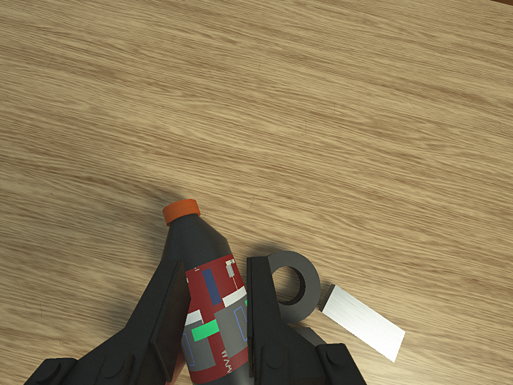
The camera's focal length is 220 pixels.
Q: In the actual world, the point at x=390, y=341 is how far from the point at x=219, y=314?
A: Roughly 6 inches
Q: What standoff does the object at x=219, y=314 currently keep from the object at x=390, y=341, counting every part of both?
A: Roughly 2 inches
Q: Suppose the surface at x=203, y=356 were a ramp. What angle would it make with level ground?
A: Roughly 22 deg
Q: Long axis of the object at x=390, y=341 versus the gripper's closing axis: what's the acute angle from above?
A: Roughly 36 deg
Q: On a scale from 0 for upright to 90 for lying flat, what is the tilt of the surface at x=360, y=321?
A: Roughly 90 deg
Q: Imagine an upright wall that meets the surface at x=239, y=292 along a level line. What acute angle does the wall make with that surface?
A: Roughly 33 deg
